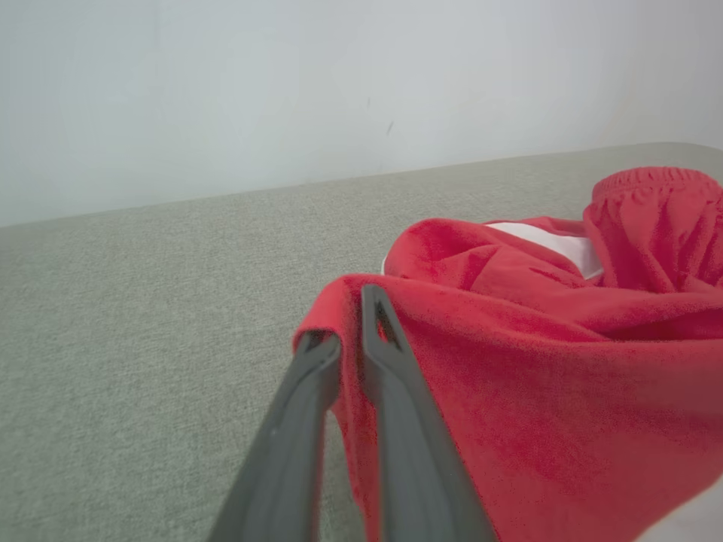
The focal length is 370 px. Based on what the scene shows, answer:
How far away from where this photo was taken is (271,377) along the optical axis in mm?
173

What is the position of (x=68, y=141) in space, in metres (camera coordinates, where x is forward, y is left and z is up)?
(0.412, 0.343, 0.152)

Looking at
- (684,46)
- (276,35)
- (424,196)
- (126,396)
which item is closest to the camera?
(126,396)

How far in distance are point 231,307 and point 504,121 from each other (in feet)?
1.79

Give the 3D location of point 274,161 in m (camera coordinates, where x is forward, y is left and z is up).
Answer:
(0.507, 0.120, 0.151)

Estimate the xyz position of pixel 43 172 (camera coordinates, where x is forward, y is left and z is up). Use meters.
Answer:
(0.419, 0.382, 0.120)

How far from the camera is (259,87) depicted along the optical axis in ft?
1.48

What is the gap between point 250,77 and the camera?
44.2 centimetres

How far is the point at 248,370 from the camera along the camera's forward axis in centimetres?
17.6

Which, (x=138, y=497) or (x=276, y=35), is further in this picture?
(x=276, y=35)

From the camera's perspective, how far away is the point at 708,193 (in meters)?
0.21

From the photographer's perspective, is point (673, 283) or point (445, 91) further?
point (445, 91)

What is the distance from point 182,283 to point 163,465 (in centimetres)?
11.6

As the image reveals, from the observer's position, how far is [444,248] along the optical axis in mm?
203

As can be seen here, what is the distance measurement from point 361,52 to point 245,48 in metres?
0.14

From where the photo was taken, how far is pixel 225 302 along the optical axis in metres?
0.21

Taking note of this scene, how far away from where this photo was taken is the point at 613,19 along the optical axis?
0.55 meters

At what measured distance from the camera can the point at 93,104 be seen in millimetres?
401

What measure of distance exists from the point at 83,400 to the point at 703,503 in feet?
0.88

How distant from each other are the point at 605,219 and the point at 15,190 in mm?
605

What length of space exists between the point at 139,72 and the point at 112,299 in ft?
1.05

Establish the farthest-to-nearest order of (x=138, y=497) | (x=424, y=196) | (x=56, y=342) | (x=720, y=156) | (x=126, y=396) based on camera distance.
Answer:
(x=720, y=156) → (x=424, y=196) → (x=56, y=342) → (x=126, y=396) → (x=138, y=497)
